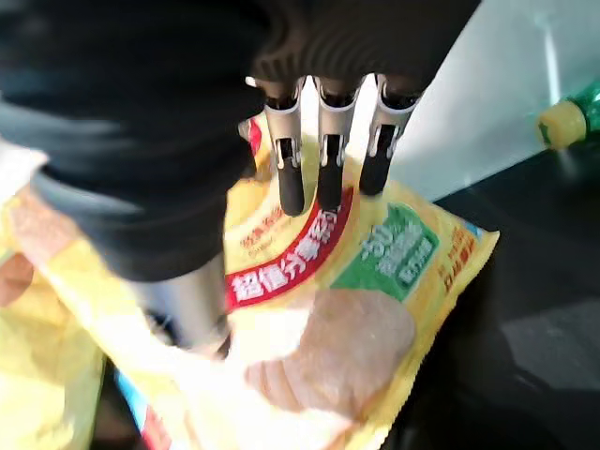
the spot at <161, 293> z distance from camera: 7.3 centimetres
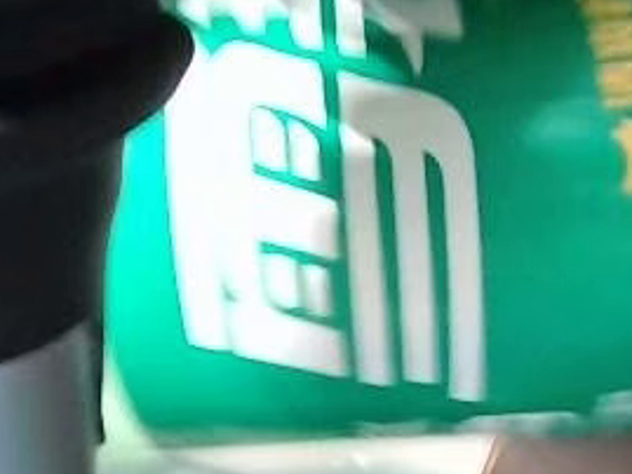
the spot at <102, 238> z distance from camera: 6.8 centimetres
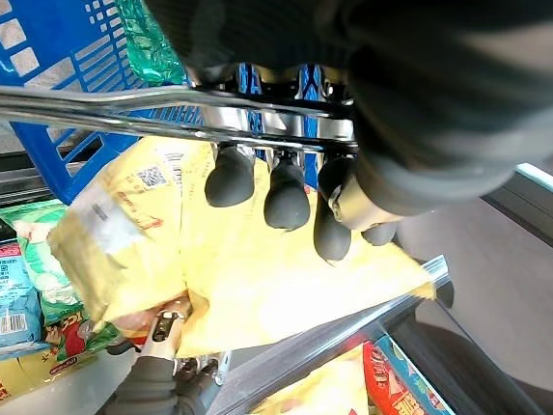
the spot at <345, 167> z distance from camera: 10.8 centimetres
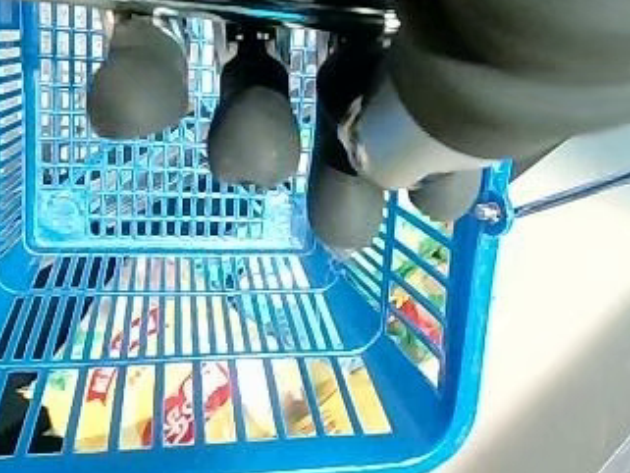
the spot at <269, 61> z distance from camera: 12.8 centimetres
